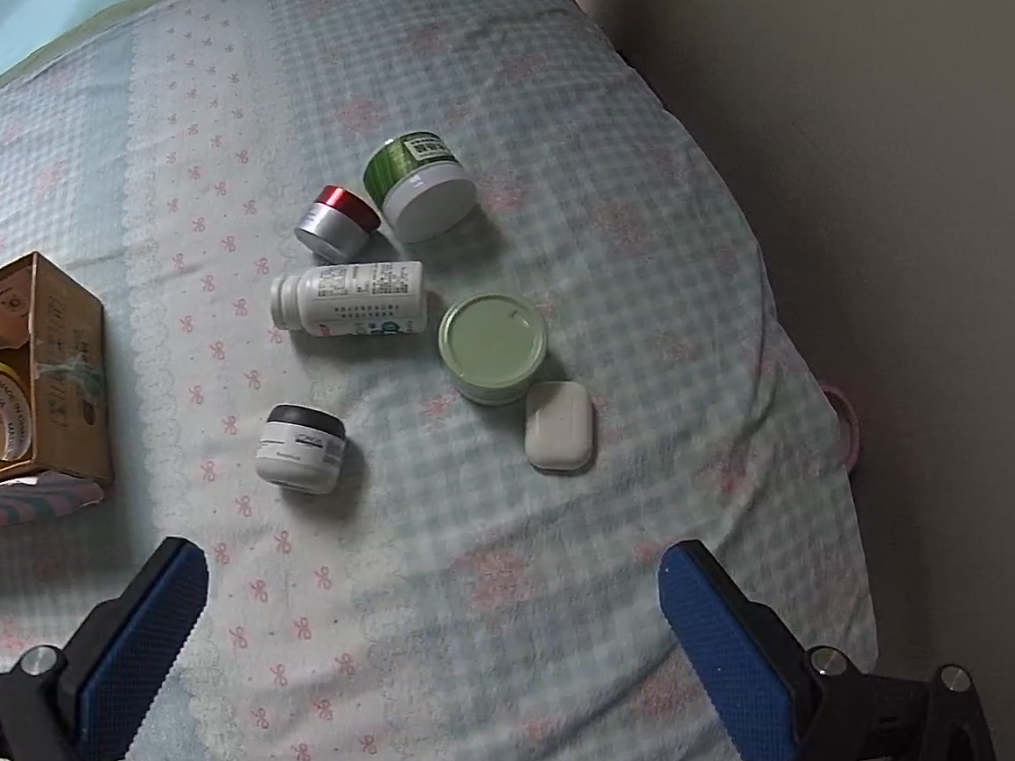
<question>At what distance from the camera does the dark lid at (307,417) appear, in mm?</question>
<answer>The dark lid at (307,417) sits about 330 mm away.</answer>
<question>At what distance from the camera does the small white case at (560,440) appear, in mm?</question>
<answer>The small white case at (560,440) sits about 338 mm away.</answer>
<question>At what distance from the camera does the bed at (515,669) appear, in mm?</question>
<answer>The bed at (515,669) sits about 309 mm away.</answer>
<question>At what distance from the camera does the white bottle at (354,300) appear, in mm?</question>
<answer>The white bottle at (354,300) sits about 347 mm away.</answer>
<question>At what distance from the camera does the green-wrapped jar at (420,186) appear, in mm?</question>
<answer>The green-wrapped jar at (420,186) sits about 341 mm away.</answer>
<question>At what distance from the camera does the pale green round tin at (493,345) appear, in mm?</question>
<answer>The pale green round tin at (493,345) sits about 335 mm away.</answer>
